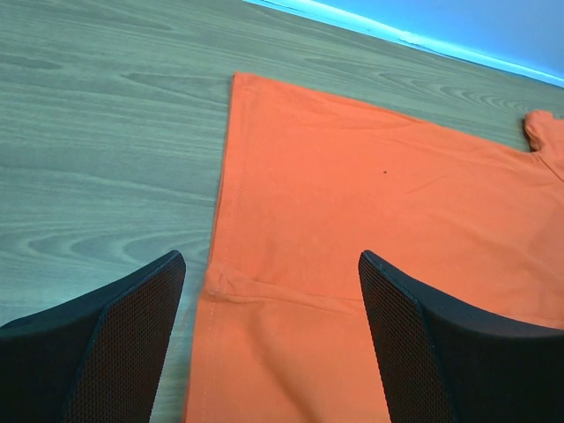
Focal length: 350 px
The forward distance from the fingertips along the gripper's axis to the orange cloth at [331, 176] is 7 in.
